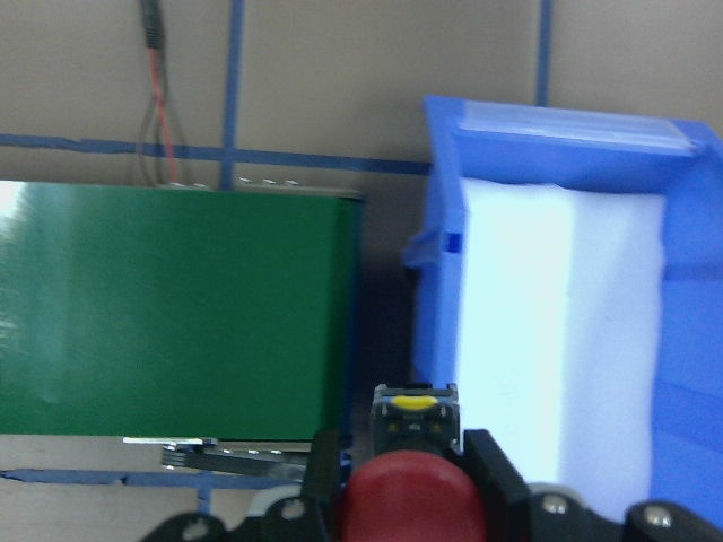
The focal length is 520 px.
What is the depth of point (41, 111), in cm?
37.6
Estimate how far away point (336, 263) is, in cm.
31.8
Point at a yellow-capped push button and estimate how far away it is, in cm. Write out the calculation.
Pixel: (402, 401)
Edge pixels: (391, 403), (437, 403)
Size in the image = 437 − 391 = 46 px
True size ≈ 1.5 cm
Depth = focal length × true size / size in the image = 520 × 1.5 / 46 = 17.0 cm
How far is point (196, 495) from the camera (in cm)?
37.5
